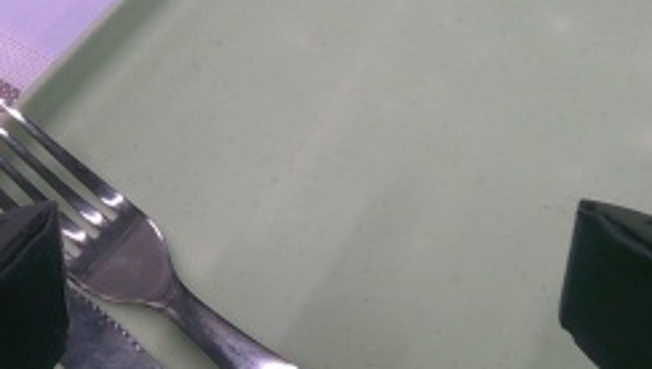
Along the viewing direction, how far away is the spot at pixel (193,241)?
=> The spot at pixel (193,241) sits about 0.145 m away.
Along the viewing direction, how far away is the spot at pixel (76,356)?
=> The spot at pixel (76,356) sits about 0.128 m away.
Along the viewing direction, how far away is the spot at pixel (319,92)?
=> The spot at pixel (319,92) sits about 0.168 m away.
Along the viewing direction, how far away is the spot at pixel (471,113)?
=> The spot at pixel (471,113) sits about 0.169 m away.
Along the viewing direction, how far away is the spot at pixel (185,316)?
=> The spot at pixel (185,316) sits about 0.136 m away.
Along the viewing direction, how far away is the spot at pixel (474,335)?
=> The spot at pixel (474,335) sits about 0.141 m away.
